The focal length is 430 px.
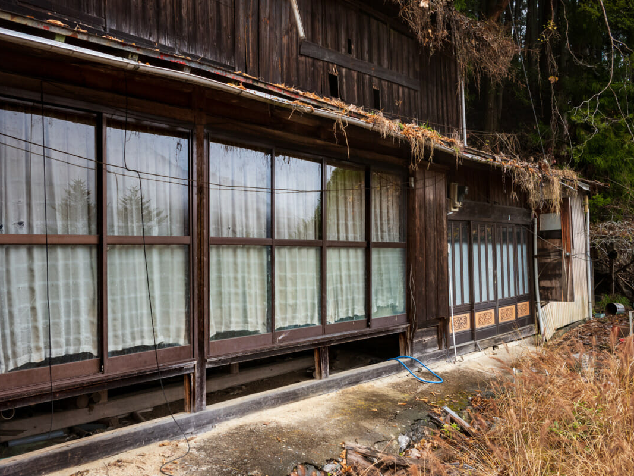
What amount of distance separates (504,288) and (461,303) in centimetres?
188

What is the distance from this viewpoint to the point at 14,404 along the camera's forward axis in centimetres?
326

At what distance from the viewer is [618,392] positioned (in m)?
4.57

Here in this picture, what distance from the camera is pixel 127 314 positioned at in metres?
3.94

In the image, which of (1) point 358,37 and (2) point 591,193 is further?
(2) point 591,193

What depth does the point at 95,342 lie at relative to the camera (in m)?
3.73

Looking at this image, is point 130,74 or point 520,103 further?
point 520,103

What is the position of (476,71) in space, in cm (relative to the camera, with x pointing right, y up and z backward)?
(331, 345, -899)

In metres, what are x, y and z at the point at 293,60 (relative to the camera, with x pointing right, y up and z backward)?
(-0.33, 2.45, -5.91)

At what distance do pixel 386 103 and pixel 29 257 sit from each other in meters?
5.78

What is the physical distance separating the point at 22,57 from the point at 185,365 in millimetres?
3075

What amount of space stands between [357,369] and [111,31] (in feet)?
17.1

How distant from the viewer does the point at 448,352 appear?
7.78 meters

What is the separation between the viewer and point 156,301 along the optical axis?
414 cm

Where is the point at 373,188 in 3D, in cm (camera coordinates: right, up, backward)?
(86, 75, -658)

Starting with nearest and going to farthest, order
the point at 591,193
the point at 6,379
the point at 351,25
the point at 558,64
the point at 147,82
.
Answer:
the point at 6,379 → the point at 147,82 → the point at 351,25 → the point at 591,193 → the point at 558,64

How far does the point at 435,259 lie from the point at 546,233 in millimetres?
4642

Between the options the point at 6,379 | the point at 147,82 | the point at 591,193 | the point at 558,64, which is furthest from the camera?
the point at 558,64

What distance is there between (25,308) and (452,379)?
5.89m

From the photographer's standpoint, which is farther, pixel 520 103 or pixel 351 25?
pixel 520 103

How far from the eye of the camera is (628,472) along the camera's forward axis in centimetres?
305

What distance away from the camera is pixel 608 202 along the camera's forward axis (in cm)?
1333

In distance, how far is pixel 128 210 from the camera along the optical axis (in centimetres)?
399
